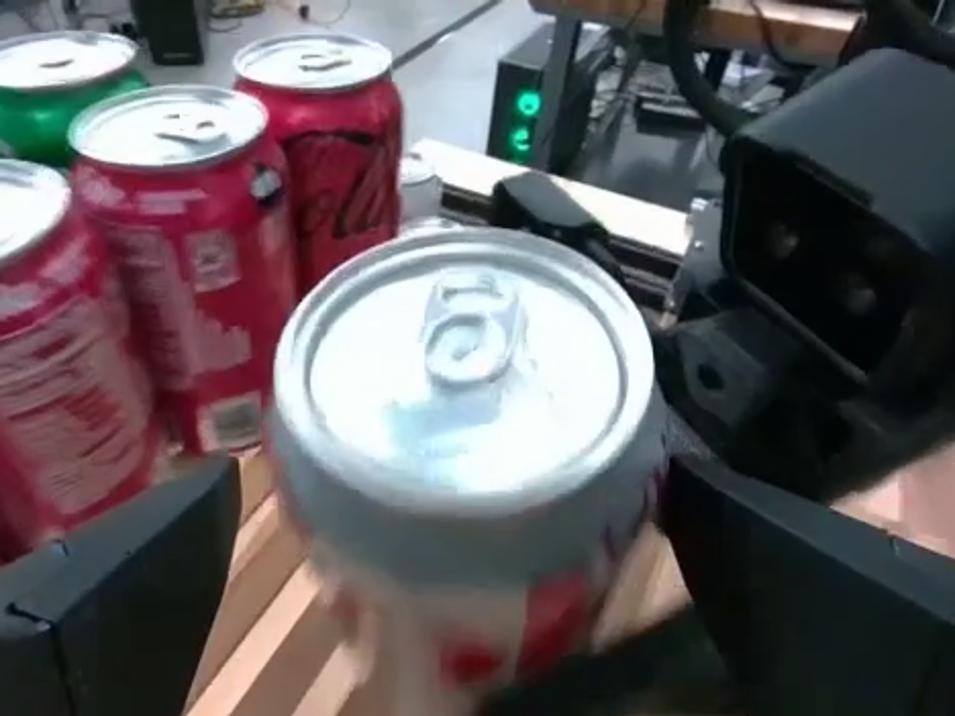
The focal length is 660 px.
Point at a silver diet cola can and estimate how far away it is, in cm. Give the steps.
Position in the image: (466, 421)
Endpoints: (310, 539), (652, 375)
Span in the image = sqrt((652 - 310)**2 + (539 - 375)**2) = 379 px
Physical span ~ 5.3 cm
Distance from the camera = focal length * physical span / span in the image = 660 * 5.3 / 379 = 9.2 cm
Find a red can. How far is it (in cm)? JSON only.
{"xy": [317, 74], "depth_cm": 22.2}
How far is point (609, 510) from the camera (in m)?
0.09
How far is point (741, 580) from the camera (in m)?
0.09
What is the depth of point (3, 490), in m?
0.18
